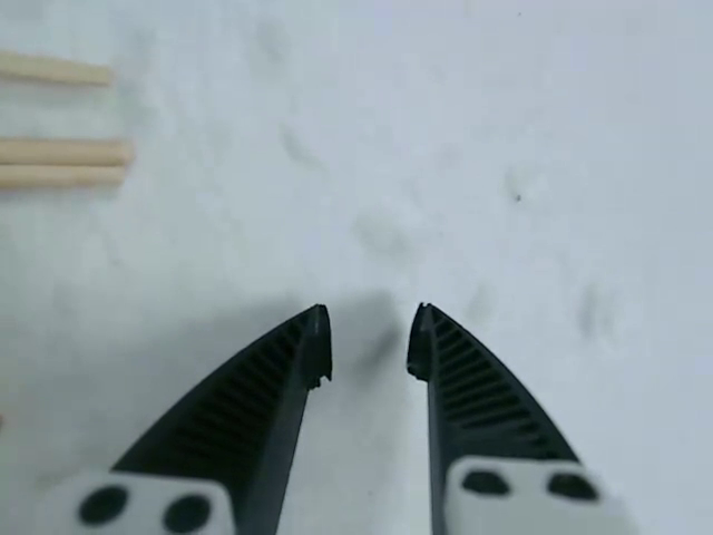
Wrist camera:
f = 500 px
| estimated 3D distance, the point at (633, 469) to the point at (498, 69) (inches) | 5.6 |
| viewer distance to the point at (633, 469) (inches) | 6.8 |
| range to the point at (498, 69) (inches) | 6.7 |
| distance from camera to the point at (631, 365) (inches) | 7.0 |
